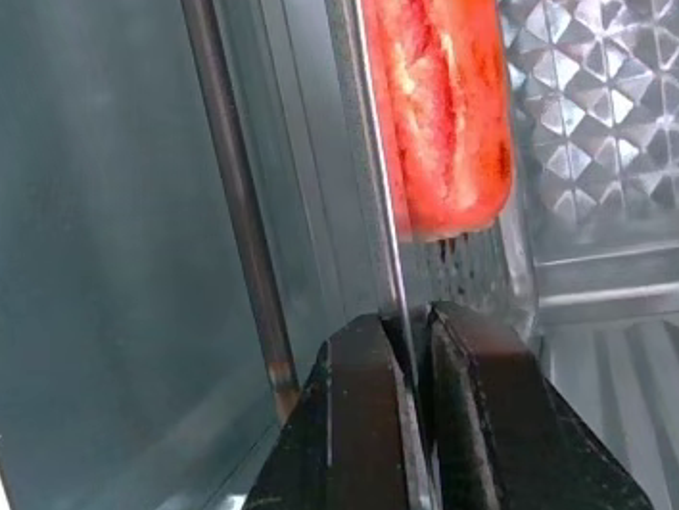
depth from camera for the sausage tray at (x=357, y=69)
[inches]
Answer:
Maybe 4 inches.
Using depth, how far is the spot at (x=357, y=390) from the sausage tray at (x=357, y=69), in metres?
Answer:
They're about 0.04 metres apart.
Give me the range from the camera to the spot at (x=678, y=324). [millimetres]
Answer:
Somewhere near 284 millimetres.
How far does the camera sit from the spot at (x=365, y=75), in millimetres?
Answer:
The depth is 92 millimetres.
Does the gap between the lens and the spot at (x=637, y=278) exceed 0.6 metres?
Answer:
no
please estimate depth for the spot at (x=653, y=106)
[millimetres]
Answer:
Close to 302 millimetres.
